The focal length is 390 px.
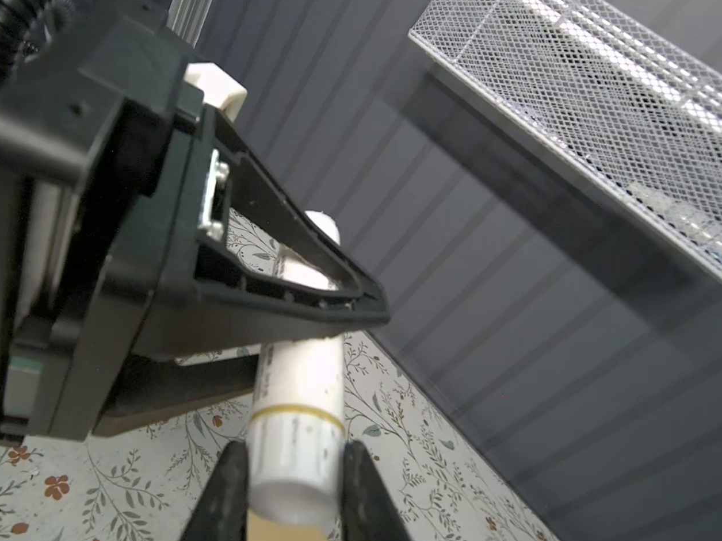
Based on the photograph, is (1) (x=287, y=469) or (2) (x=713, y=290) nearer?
(1) (x=287, y=469)

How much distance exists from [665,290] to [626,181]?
0.175 metres

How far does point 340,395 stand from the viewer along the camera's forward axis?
0.340ft

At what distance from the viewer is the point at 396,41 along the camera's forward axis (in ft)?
1.800

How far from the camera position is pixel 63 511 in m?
0.256

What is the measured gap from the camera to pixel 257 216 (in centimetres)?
12.2

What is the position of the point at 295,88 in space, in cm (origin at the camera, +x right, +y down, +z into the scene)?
(-11.3, -28.9, 62.6)

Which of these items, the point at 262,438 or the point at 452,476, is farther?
the point at 452,476

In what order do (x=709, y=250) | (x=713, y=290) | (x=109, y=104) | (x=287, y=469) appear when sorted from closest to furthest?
1. (x=109, y=104)
2. (x=287, y=469)
3. (x=709, y=250)
4. (x=713, y=290)

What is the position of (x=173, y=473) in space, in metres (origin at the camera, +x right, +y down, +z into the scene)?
(-0.162, 0.162, 0.321)

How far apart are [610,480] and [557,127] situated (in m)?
0.443

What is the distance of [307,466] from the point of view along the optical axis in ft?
0.274

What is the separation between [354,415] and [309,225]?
0.416m

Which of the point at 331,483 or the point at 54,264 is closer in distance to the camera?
the point at 54,264

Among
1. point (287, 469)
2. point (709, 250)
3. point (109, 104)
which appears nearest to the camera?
point (109, 104)

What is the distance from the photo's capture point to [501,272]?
57.3cm

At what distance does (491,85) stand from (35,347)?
0.437 metres

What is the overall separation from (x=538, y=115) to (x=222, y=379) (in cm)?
40.5

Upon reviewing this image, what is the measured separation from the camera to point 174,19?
0.640 meters

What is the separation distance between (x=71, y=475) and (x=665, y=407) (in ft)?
2.068

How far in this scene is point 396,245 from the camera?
0.624 m

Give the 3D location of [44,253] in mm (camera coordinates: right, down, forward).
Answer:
(-51, -2, 55)

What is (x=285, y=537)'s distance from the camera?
351 mm
